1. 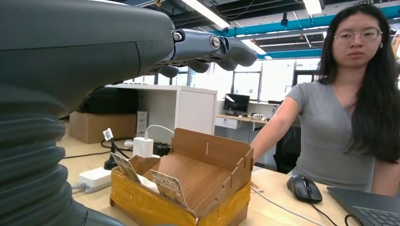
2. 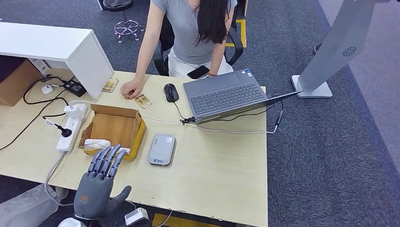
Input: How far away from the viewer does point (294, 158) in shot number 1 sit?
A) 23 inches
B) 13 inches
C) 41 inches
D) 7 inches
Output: C
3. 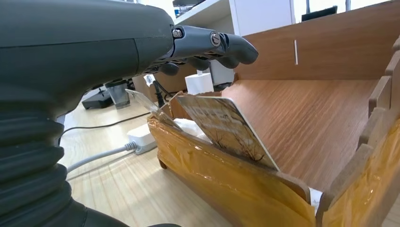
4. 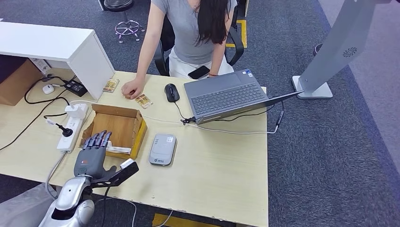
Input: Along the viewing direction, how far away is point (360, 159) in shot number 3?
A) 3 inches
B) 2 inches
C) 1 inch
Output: A
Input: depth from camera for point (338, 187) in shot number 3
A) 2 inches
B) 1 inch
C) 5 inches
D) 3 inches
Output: D
